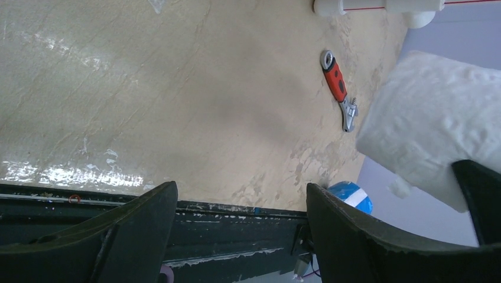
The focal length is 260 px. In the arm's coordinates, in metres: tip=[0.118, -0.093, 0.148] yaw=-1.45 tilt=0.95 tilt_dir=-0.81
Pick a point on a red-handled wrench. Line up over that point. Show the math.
Red-handled wrench: at (332, 73)
Spot straight below the gripper: (131, 134)
Offset right in the picture ≈ 0.382 m
Offset up in the picture ≈ 0.037 m
Picture right, in the arm's axes = (cos(yaw), sin(yaw)) = (cos(-1.45), sin(-1.45)) = (0.121, -0.993)
Picture up, in the arm's axes = (-sin(yaw), cos(yaw)) = (0.993, 0.121)
Move = offset right × picture right + offset up × picture up = 0.382 × (0.121, -0.993) + 0.037 × (0.993, 0.121) = (0.083, -0.375) m
Target = tip + move = (0.118, -0.093) + (0.083, -0.375) = (0.201, -0.468) m
Distance to move = √(0.083² + (-0.375)²) = 0.384 m
Already lined up (within 0.02 m)? 0.384 ≥ 0.02, so no
